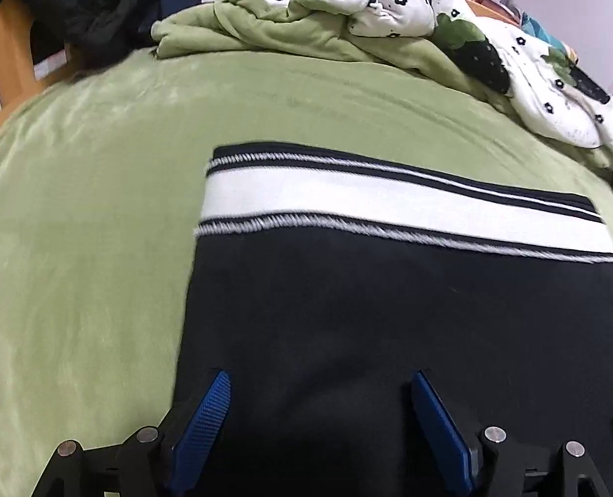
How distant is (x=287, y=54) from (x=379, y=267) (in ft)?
1.785

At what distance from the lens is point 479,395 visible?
0.105 m

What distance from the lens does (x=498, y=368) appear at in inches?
4.38

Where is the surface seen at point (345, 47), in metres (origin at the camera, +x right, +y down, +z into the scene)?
(0.070, -0.409, 0.510)

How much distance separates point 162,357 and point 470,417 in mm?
139

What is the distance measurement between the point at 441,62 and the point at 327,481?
679 mm

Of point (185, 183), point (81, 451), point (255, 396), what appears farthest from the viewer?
point (185, 183)

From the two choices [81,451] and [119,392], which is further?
[119,392]

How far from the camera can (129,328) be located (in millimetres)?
143

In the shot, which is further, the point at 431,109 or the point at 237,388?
the point at 431,109

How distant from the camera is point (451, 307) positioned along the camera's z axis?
0.417 feet

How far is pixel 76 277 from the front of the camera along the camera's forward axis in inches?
6.29

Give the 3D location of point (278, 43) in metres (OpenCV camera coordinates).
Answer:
(-0.059, -0.410, 0.499)

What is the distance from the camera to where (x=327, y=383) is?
0.354 feet

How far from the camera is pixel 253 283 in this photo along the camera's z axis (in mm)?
134

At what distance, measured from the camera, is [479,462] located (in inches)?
2.10

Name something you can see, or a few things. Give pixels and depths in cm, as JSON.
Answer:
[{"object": "white striped waistband", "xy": [374, 202], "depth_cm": 15.1}]

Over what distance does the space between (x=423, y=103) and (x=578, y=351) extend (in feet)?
1.353
